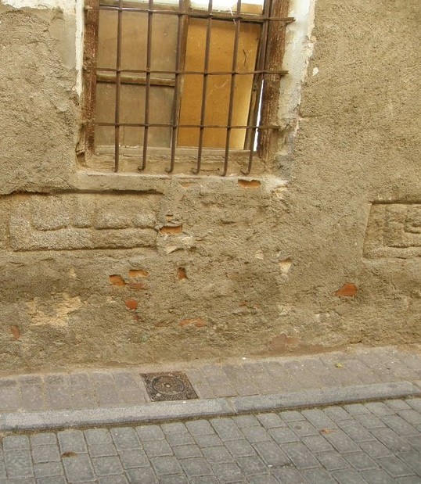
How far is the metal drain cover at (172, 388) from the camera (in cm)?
360.5
